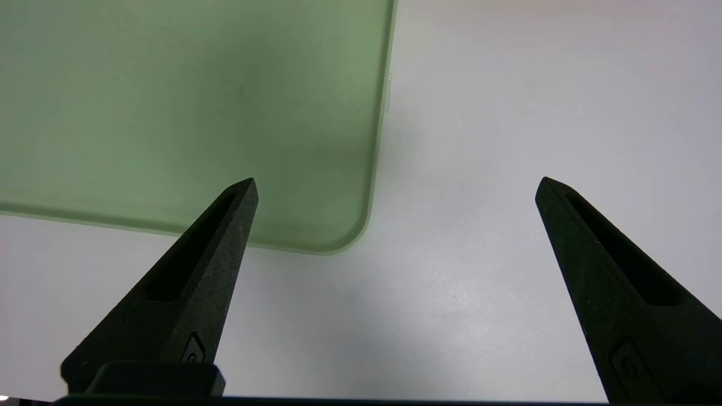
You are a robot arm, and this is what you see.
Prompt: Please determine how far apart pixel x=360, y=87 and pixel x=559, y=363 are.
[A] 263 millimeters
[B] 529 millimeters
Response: [A]

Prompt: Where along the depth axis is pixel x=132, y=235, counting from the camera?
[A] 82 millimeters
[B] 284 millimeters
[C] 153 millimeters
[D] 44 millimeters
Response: [B]

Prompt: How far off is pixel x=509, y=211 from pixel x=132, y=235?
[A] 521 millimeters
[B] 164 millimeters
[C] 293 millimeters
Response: [C]

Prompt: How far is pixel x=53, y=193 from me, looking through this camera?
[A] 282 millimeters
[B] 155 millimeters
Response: [A]

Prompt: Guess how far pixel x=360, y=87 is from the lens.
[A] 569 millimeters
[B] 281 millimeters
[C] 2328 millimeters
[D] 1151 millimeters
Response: [B]

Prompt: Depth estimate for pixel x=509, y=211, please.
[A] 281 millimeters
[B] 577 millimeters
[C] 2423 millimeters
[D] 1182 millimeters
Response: [A]

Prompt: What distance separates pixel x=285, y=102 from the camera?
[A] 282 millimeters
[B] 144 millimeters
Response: [A]

